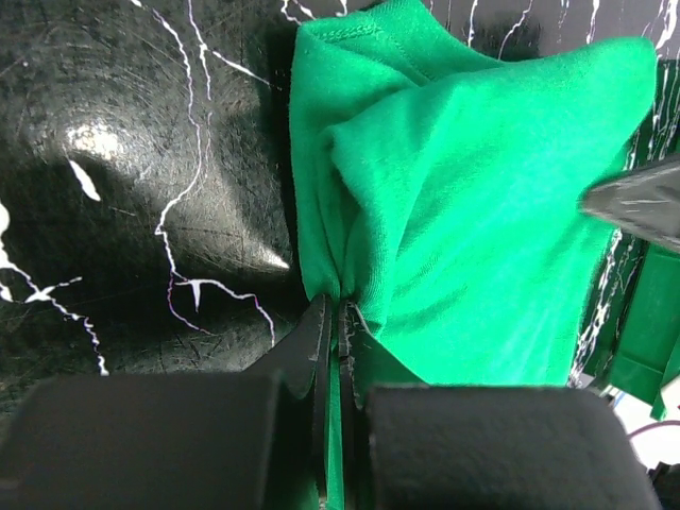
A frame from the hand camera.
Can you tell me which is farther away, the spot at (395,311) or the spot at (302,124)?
The spot at (395,311).
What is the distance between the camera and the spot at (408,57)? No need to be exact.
About 139 millimetres.
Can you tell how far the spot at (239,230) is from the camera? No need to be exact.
About 126 millimetres.
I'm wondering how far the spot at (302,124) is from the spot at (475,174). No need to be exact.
About 71 millimetres.
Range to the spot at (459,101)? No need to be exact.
About 134 millimetres.
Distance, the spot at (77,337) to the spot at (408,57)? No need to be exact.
About 130 millimetres.
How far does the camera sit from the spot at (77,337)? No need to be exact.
About 105 millimetres.
